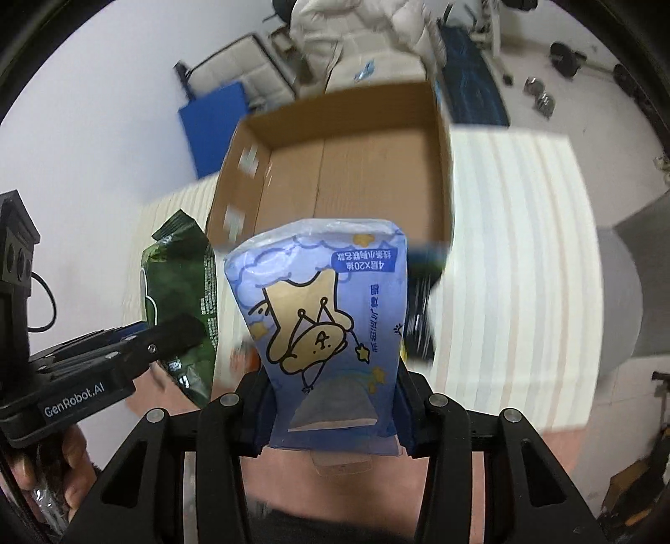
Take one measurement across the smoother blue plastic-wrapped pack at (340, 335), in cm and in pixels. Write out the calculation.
Actual span ≈ 5.4 cm
Opposite edges: (251, 334), (401, 337)
Apparent span = √((401 − 251)² + (337 − 334)²) = 150 px
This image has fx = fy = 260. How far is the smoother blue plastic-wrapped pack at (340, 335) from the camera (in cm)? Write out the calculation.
Depth = focal length × actual span / apparent span = 260 × 5.4 / 150 = 9.4 cm
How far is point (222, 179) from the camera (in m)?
0.38
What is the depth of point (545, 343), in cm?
24.3
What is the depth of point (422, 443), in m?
0.07
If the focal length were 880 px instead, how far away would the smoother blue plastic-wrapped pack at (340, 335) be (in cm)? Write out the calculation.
Depth = focal length × actual span / apparent span = 880 × 5.4 / 150 = 31.7 cm
